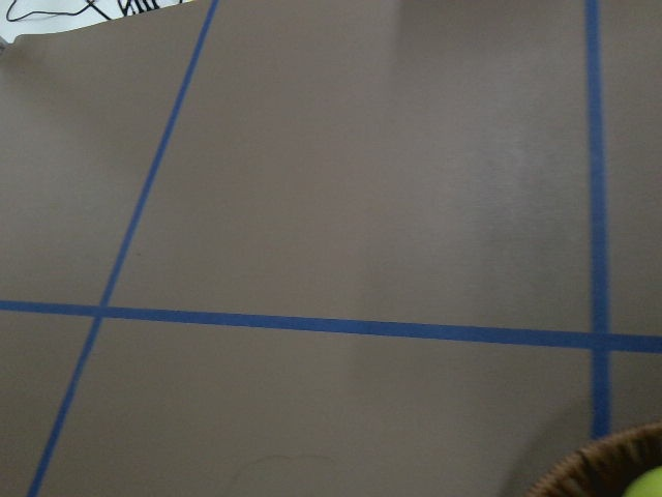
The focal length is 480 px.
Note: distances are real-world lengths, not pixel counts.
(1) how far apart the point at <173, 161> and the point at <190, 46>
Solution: 16.8 cm
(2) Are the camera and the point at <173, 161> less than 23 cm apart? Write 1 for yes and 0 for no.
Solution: 0
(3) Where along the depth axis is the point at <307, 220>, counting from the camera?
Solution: 40.4 cm
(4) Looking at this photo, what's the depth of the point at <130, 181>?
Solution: 50.7 cm
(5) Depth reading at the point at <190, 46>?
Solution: 57.0 cm
